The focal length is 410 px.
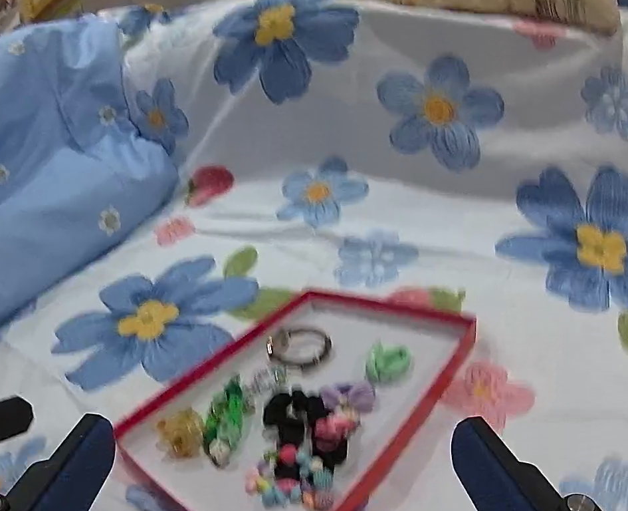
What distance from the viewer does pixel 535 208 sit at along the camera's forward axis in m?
0.516

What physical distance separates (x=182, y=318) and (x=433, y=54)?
1.662 feet

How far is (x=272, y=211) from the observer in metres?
0.664

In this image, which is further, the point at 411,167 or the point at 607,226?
the point at 411,167

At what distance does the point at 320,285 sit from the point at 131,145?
0.549 meters

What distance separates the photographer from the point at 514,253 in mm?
477

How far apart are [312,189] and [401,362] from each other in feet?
1.204

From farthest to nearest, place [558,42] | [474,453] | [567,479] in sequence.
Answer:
[558,42] > [567,479] > [474,453]

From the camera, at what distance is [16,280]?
55.2 centimetres

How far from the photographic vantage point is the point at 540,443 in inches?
9.82

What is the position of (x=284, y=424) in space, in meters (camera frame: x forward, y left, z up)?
(0.299, 0.022, -0.131)

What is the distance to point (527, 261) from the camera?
18.04 inches

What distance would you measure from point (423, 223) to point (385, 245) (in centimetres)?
6.9

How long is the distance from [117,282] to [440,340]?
1.596ft

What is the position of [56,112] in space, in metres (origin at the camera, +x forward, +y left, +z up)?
(0.762, 0.573, 0.344)

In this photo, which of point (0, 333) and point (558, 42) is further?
point (0, 333)

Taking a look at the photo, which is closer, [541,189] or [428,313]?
[428,313]

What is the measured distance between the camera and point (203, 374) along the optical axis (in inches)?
15.06

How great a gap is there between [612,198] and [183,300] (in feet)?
2.031

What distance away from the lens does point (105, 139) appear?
79.5 centimetres

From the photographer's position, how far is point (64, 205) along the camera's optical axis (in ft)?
2.092

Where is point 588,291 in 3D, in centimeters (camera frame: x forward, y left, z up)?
(39.2, -31.5, -3.1)

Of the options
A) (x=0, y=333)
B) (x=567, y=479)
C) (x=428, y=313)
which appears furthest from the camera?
(x=0, y=333)
